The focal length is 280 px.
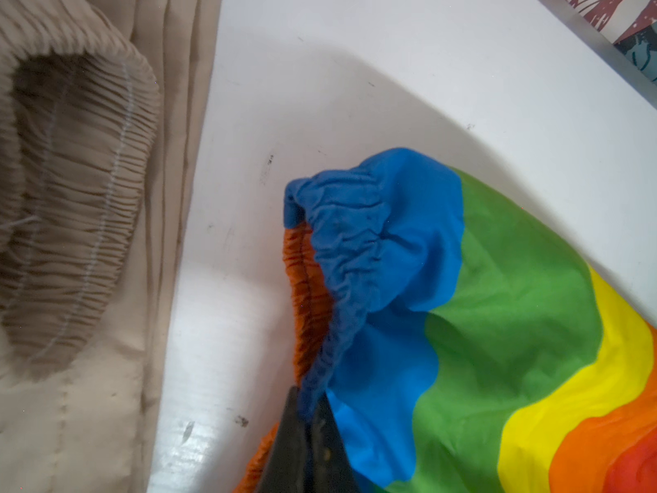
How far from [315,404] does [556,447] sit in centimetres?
17.2

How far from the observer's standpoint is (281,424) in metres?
0.075

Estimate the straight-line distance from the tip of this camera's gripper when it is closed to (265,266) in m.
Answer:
0.056

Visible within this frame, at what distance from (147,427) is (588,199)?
282 mm

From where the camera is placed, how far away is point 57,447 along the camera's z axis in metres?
0.088

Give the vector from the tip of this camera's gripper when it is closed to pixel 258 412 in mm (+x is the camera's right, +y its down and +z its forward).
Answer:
(-25, 26, 38)

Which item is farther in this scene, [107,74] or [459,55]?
[459,55]

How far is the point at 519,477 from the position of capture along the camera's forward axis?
6.32 inches

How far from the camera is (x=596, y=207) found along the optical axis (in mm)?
203

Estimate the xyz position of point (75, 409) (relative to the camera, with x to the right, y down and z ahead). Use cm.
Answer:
(-8.9, 5.4, 9.1)

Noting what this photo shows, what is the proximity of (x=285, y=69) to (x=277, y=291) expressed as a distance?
9.5 centimetres

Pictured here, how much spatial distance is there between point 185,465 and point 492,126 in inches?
8.99

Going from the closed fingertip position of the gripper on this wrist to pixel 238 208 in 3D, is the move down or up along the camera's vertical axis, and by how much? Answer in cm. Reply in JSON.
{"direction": "up", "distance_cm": 6.5}

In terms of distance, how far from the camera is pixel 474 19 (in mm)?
157

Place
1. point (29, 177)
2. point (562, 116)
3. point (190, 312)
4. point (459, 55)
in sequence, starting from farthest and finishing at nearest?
1. point (562, 116)
2. point (459, 55)
3. point (190, 312)
4. point (29, 177)

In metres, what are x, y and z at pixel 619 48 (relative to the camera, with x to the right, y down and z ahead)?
(0.220, -0.142, 0.229)

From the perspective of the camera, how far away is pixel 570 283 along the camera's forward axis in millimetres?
145

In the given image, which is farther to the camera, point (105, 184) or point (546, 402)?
point (546, 402)

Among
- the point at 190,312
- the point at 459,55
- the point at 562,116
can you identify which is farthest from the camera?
the point at 562,116

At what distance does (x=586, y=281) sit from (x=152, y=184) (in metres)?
0.205

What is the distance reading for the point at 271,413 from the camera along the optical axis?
5.33 inches

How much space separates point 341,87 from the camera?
0.434 ft

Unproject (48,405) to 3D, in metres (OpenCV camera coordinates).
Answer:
(-0.096, 0.051, 0.087)

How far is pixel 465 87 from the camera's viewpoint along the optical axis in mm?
158

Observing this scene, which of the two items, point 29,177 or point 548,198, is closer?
point 29,177

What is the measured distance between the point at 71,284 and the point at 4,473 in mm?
61

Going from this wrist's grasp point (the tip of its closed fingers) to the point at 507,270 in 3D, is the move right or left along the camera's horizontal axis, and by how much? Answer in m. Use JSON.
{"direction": "right", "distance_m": 0.088}
